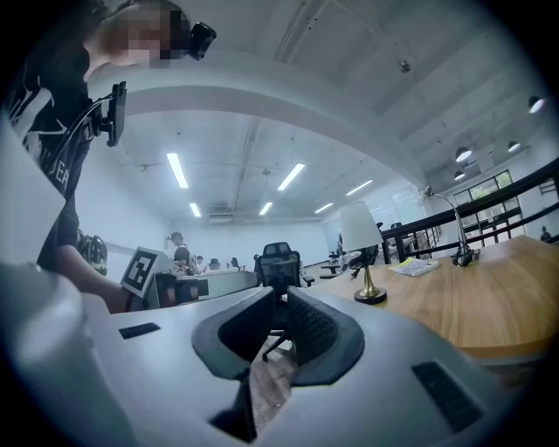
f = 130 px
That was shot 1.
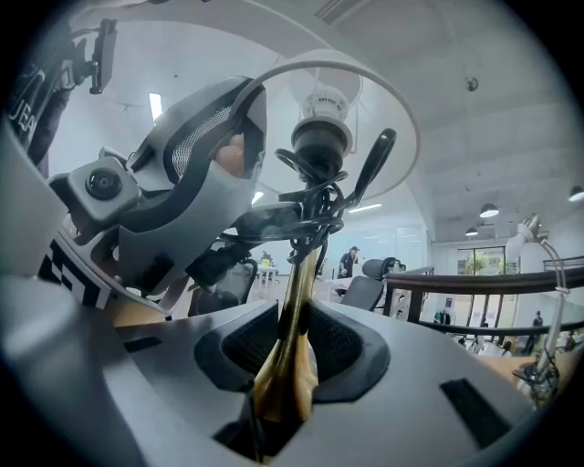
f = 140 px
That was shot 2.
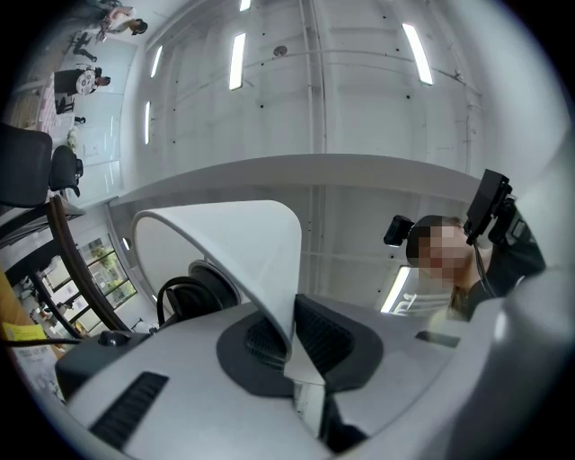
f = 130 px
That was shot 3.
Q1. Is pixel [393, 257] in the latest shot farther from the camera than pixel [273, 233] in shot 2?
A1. yes

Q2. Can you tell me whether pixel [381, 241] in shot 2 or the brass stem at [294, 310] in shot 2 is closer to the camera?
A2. the brass stem at [294, 310] in shot 2

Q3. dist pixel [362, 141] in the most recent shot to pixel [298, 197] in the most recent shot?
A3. 1.4 m

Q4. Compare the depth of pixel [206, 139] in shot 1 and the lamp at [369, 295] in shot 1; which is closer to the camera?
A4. the lamp at [369, 295] in shot 1

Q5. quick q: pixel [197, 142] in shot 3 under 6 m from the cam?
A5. yes

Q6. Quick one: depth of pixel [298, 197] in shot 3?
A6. 2.3 m

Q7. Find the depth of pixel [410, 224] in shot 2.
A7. 3.9 m

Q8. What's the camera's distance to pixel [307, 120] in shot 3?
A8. 1.9 m

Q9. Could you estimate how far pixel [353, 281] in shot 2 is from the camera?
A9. 1.1 m

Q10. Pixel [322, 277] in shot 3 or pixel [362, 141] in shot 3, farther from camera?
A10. pixel [322, 277] in shot 3

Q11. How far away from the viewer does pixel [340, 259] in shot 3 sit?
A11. 2.4 m

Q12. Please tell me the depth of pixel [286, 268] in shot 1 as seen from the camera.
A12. 1.5 m

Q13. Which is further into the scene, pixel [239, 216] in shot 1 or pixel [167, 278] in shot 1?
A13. pixel [239, 216] in shot 1

